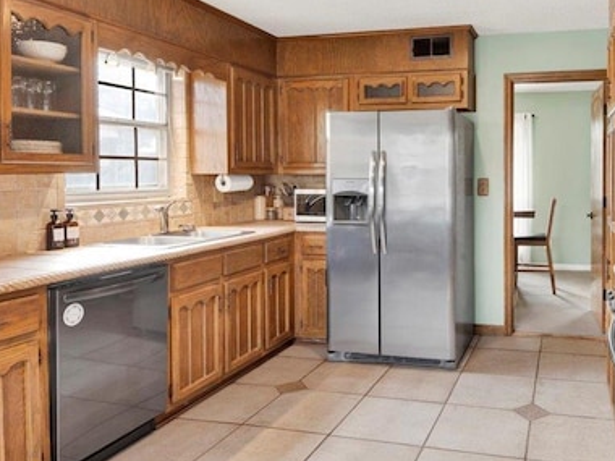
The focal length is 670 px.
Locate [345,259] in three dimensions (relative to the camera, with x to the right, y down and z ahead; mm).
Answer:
(260, 196, 4460)

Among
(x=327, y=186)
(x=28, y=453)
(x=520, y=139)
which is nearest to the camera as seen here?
(x=28, y=453)

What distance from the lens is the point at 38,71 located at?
305 centimetres

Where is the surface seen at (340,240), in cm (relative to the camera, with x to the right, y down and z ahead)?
(23, 7, 446)

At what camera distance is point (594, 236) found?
17.9ft

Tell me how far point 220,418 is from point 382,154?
1.92 m

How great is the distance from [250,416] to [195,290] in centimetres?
72

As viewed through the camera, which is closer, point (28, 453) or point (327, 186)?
point (28, 453)

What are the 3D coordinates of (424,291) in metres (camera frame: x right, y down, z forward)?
(0.77, 0.40, 4.28)

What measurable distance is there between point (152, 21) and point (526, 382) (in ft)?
9.84

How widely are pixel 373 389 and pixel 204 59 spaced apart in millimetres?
2294

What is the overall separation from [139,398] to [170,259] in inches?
26.5

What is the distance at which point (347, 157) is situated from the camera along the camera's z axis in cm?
441

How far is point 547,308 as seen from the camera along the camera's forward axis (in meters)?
6.02

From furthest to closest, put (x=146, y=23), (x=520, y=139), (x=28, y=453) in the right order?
(x=520, y=139) → (x=146, y=23) → (x=28, y=453)

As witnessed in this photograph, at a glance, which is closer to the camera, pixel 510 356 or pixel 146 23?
pixel 146 23

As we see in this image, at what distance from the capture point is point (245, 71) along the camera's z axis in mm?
4796

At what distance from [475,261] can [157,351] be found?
2.73 meters

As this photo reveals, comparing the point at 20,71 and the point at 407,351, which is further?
the point at 407,351

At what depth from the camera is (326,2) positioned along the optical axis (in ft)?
13.8

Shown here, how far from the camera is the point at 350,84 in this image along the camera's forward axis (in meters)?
5.08

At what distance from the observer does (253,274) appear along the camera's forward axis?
167 inches

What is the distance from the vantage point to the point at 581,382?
3.86 metres
